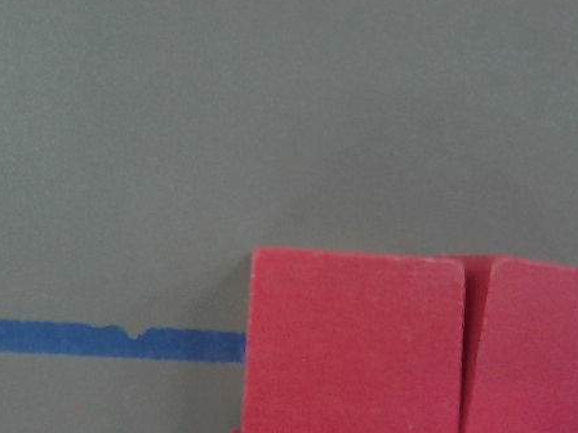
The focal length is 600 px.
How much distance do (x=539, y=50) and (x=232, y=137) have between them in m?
0.10

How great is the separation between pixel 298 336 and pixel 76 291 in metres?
0.08

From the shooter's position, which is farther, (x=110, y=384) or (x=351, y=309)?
(x=110, y=384)

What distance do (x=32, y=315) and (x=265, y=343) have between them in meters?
0.09

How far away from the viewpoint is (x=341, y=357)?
140 millimetres

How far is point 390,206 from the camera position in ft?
0.63

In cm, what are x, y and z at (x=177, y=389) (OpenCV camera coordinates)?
(-3.5, 5.4, 18.4)

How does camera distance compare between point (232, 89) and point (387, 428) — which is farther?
point (232, 89)

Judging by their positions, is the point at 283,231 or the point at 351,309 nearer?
the point at 351,309

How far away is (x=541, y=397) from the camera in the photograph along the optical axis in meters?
0.14

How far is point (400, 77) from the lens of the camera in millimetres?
196

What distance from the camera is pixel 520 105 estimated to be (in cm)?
19.9

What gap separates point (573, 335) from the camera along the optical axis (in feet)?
0.47

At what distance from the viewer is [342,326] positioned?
0.463 feet

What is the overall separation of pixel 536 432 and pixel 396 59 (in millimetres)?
119

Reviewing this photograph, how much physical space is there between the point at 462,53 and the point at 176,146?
0.321 ft

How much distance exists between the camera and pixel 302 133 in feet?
0.63

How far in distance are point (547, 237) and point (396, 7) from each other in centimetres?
9.0

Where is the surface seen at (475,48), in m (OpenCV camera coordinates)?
(0.061, -0.055, 0.199)

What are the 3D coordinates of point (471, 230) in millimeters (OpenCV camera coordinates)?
(59, 4, 194)

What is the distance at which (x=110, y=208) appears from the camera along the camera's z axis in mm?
187
